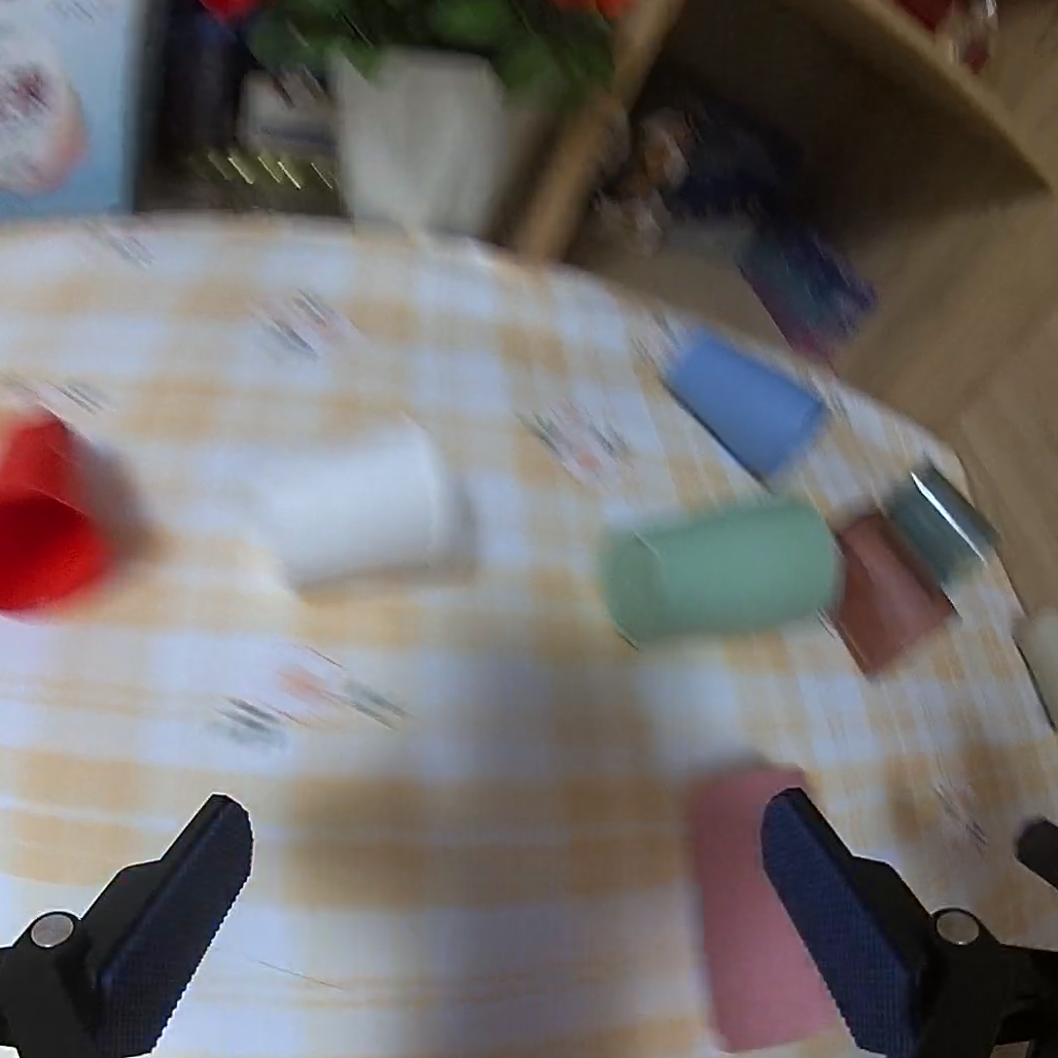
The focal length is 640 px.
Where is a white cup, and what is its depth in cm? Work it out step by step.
Position in the image: (372, 504)
Edge pixels: (341, 444), (380, 573)
Apparent size = sqrt((380 - 341)**2 + (573 - 444)**2) = 135 px
True size ~ 5.2 cm
Depth = focal length * true size / apparent size = 640 * 5.2 / 135 = 24.7 cm
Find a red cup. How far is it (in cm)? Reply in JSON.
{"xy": [34, 547], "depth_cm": 21.5}
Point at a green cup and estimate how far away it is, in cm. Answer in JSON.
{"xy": [754, 565], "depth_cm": 27.1}
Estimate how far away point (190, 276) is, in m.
0.340
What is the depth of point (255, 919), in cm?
18.8
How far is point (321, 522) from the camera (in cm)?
22.2
